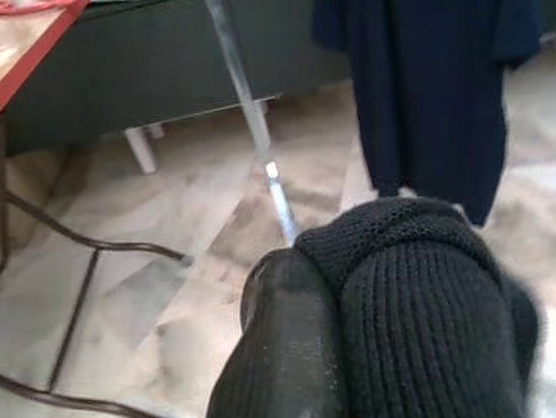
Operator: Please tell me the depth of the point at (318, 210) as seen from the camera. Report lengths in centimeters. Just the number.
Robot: 138.1
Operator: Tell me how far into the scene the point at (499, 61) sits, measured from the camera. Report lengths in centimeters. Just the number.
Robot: 83.1
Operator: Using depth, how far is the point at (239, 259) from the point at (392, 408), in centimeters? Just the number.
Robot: 124.8
